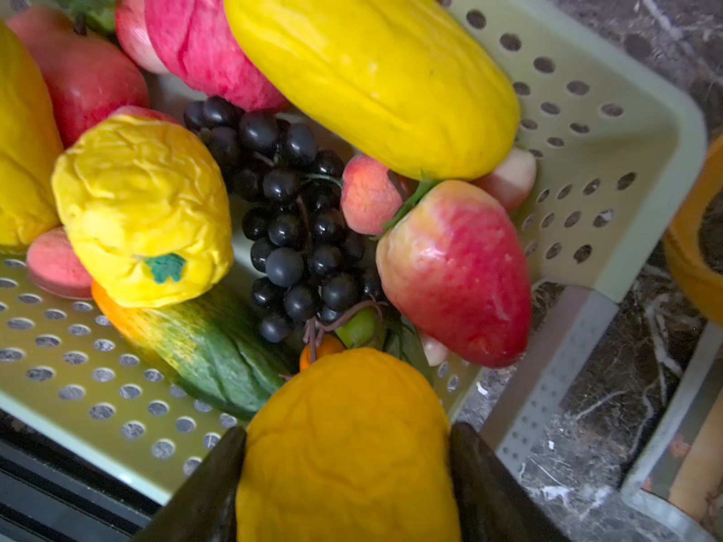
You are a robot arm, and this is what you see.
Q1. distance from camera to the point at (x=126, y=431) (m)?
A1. 0.125 metres

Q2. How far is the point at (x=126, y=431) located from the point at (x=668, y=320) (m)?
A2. 0.299 metres

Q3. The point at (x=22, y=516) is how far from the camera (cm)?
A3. 19.9 centimetres

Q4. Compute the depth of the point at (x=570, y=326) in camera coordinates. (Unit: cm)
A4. 10.9 centimetres

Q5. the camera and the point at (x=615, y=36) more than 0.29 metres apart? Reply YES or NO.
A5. NO

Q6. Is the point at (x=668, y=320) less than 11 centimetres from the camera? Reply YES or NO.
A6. NO

